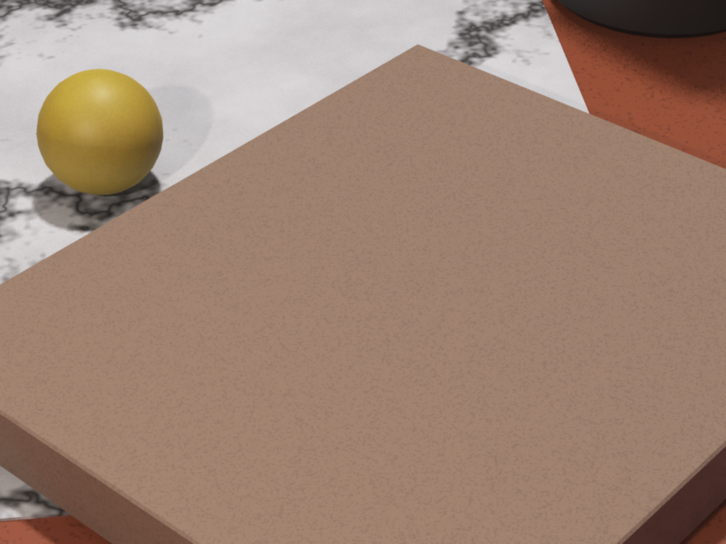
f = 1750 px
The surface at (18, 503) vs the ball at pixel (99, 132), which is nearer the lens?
The surface at (18, 503)
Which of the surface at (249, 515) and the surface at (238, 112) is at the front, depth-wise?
The surface at (249, 515)
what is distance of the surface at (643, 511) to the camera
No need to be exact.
46 centimetres
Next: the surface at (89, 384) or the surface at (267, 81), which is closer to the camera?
The surface at (89, 384)
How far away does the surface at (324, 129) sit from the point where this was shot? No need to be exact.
62 centimetres
